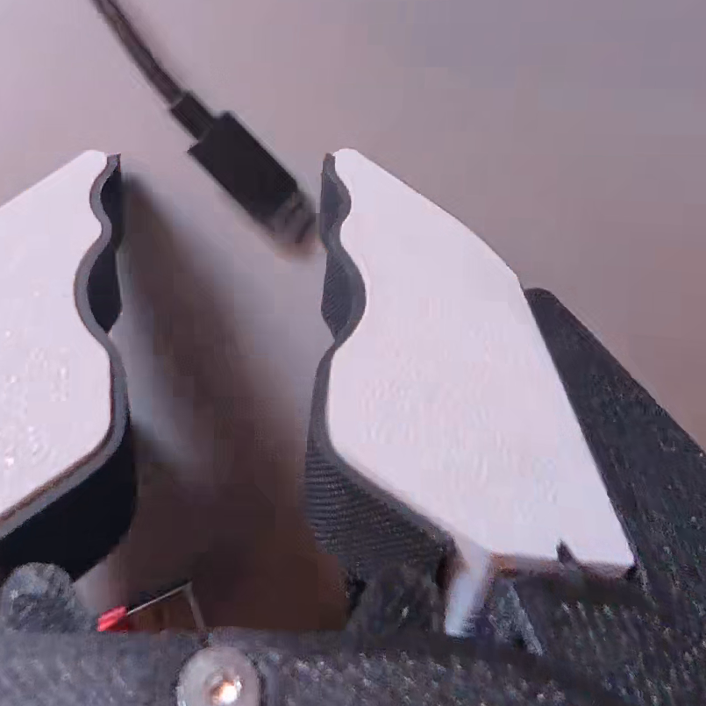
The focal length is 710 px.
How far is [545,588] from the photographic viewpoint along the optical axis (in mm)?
70

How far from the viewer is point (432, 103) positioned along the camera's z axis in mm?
146

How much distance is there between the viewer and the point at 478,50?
0.15 metres

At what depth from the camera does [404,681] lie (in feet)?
0.19

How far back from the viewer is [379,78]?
0.14 meters

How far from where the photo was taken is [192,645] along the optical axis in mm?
57

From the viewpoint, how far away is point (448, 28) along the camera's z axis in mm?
144
